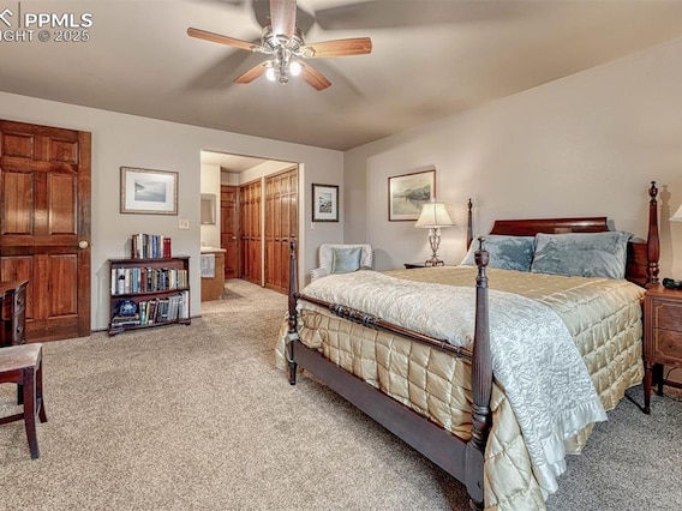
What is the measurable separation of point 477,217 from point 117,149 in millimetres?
4184

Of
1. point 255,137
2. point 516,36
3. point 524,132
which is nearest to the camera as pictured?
point 516,36

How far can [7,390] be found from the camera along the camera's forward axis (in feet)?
7.81

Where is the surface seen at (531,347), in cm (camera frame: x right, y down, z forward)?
(73, 35, 138)

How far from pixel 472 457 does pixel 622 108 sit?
3032 mm

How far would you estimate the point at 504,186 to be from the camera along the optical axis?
3.67m

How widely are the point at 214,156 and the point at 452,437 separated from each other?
6156mm

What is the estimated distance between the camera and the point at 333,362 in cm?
217

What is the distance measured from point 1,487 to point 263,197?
5.94 m

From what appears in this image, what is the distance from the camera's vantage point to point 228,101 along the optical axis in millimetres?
3576

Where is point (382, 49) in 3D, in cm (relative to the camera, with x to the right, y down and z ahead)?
(31, -154, 263)

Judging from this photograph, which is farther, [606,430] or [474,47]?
[474,47]

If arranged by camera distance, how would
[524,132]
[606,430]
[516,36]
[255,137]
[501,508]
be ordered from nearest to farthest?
[501,508] < [606,430] < [516,36] < [524,132] < [255,137]

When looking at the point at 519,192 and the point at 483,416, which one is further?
the point at 519,192

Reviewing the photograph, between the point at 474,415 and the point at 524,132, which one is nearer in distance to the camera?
the point at 474,415

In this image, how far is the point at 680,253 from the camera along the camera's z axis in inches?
105

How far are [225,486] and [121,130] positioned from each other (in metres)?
4.03

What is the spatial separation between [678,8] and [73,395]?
466 cm

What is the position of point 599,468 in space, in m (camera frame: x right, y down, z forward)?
(1.22, 1.01, 1.71)

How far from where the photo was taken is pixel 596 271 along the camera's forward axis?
2.60 meters

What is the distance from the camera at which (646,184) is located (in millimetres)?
2774

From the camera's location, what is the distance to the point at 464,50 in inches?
105

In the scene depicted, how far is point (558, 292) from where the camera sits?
1960mm
